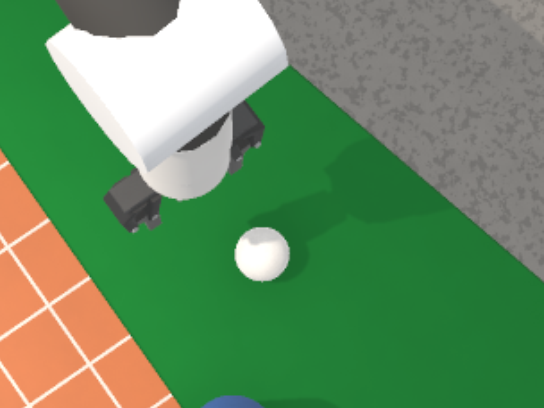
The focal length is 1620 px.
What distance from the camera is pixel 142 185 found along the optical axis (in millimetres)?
993

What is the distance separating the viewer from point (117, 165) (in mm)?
1213

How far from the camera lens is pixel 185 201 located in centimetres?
121.2

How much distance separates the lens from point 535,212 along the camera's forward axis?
209.6 centimetres

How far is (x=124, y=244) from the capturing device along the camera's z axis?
1203 millimetres

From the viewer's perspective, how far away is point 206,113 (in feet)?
2.600
